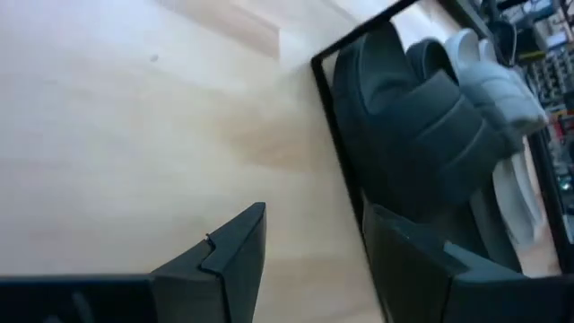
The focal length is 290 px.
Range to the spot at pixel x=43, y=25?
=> 108 millimeters or so.
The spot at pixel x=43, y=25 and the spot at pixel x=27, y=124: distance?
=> I get 39 millimeters.
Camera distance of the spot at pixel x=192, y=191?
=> 133 millimeters or so.
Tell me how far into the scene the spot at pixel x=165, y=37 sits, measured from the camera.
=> Roughly 138 millimeters from the viewpoint.
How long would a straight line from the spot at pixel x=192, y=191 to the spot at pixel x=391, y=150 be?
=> Close to 130 millimeters.
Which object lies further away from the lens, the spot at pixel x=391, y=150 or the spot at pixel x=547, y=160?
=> It would be the spot at pixel x=547, y=160.
